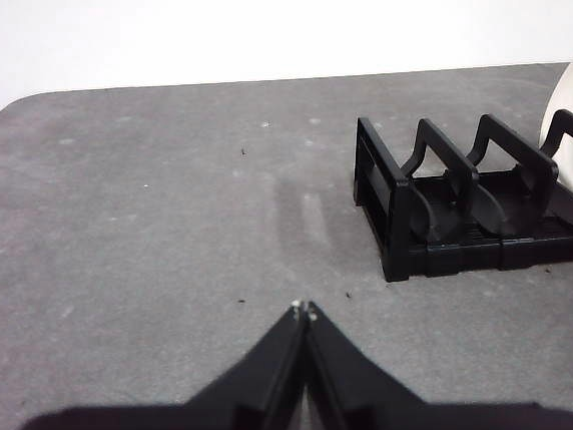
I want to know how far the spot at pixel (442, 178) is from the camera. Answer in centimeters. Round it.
40 centimeters

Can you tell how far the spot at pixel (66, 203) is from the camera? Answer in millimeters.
427 millimeters

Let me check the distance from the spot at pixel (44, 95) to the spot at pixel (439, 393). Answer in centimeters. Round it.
71 centimeters

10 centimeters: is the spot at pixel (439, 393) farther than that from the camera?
yes

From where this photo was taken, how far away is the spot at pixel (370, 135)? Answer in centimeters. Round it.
35 centimeters

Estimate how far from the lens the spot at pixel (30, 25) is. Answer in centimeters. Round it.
68 centimeters

